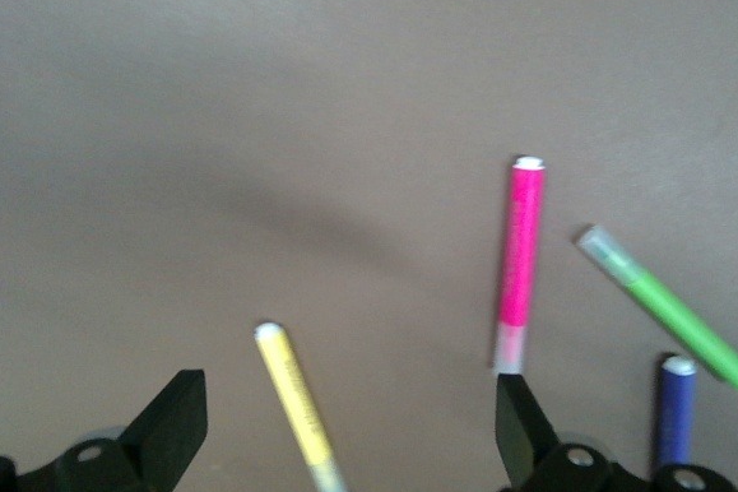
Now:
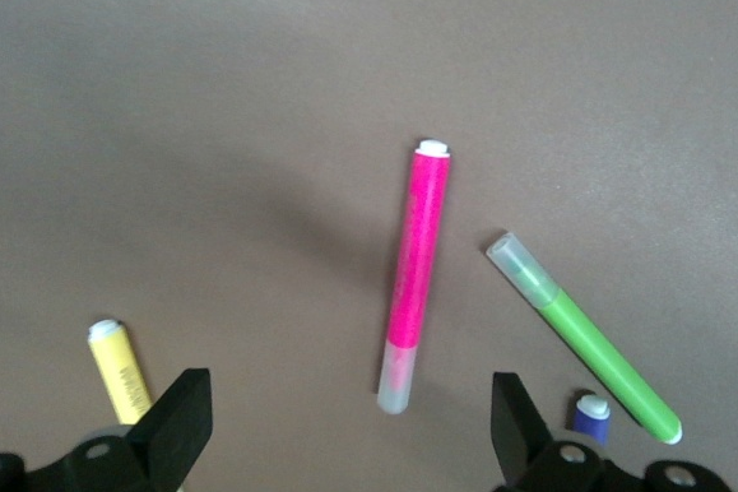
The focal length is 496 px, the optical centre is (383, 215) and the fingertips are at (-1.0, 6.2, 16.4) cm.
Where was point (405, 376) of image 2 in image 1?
[517, 350]
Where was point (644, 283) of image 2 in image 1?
[714, 258]
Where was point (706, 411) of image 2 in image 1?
out of view
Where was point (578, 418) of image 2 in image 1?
[665, 377]
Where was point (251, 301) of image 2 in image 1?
[384, 300]
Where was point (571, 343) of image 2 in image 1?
[656, 313]
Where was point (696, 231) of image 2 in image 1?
out of view
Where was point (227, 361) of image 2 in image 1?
[366, 350]
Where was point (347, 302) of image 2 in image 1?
[462, 294]
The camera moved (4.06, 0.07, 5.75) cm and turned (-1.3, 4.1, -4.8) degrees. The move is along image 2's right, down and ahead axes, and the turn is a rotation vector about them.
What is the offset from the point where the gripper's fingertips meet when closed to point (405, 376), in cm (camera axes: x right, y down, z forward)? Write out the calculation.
Match in image 1: (517, 350)
Lens distortion: small
Corrected for the turn = (517, 350) rotated by (1.3, -4.1, 4.8) degrees = (468, 345)
Shift in x = 468 - 405 = 63 px
Pixels from centre = 468 - 383 = 85 px
Depth = (focal length * move right - pixels from centre * move ahead) / shift = (496 * 4.06 - 85 * 5.75) / 63 = (2013.76 - 488.75) / 63 = 1525.01 / 63 = 24.2 cm
Right of the camera = (x - centre x) * depth / focal length = (405 - 383) * 24.2 / 496 = 1.1 cm
Down from the camera = (y - centre y) * depth / focal length = (376 - 215) * 24.2 / 496 = 7.9 cm
From the fingertips = (right, down, depth) - fingertips = (1.1, 7.9, 24.2) - (-1.0, 6.2, 16.4) = (2.1, 1.7, 7.8) cm
Would the fingertips close on that exact spot? no
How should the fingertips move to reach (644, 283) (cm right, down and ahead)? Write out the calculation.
Match in image 1: (714, 258)
Lens distortion: small, but the parallax is too slight for a reliable depth
Depth by eye: about 22.8 cm
Right of the camera = (x - centre x) * depth / focal length = (644 - 383) * 22.8 / 496 = 12.0 cm
Down from the camera = (y - centre y) * depth / focal length = (283 - 215) * 22.8 / 496 = 3.1 cm
From the fingertips = (right, down, depth) - fingertips = (12.0, 3.1, 22.8) - (-1.0, 6.2, 16.4) = (13.0, -3.1, 6.4) cm
Would the fingertips close on that exact spot? no
